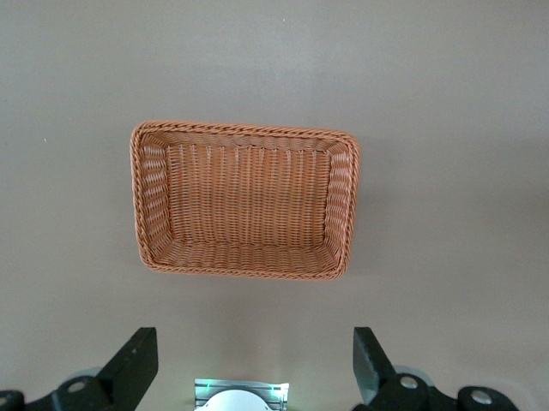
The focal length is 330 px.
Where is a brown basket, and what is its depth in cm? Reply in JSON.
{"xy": [246, 200], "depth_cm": 56.1}
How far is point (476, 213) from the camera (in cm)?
57.0
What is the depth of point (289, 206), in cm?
56.4
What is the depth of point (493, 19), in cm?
49.0
